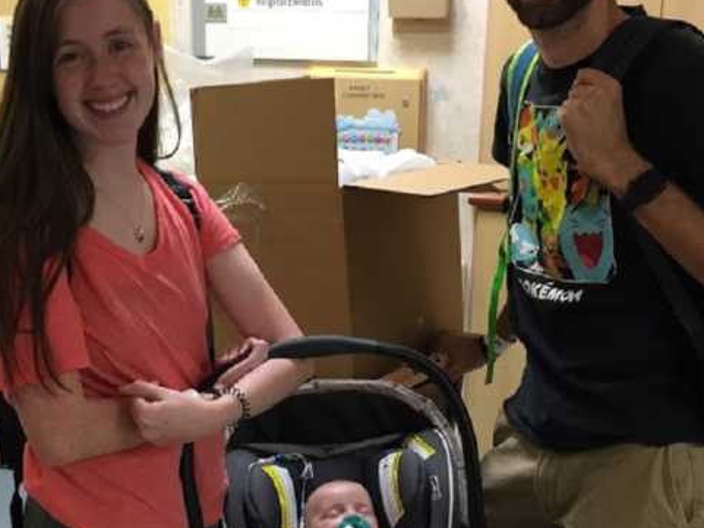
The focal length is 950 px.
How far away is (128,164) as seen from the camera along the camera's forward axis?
1.17 metres

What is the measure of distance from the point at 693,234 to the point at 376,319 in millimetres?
813

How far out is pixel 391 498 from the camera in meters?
1.58

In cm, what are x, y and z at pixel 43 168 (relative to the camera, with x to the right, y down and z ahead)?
(-35, -11, 106)

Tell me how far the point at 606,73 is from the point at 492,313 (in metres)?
0.50

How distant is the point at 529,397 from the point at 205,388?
54 centimetres

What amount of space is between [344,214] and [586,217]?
0.57 m

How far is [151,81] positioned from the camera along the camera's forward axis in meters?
1.17

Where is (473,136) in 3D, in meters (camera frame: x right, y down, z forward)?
(0.35, -0.36, 2.82)

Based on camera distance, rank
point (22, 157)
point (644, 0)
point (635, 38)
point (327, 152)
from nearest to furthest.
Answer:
point (22, 157) < point (635, 38) < point (327, 152) < point (644, 0)

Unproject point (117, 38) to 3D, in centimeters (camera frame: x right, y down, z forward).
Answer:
(-27, -26, 111)

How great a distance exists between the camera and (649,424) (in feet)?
4.28

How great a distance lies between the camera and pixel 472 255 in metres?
2.86

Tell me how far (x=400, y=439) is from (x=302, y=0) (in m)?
1.59

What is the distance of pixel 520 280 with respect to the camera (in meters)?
1.46

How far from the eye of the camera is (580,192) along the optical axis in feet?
4.33

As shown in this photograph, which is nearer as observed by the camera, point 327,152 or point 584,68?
point 584,68

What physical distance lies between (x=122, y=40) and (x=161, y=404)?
0.42 metres

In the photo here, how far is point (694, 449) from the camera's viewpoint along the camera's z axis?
4.32ft

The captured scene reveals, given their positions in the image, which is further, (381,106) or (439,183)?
(381,106)

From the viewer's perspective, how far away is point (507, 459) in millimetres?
1523

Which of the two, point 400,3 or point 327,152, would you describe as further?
point 400,3

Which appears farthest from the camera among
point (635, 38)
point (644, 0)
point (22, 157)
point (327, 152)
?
point (644, 0)
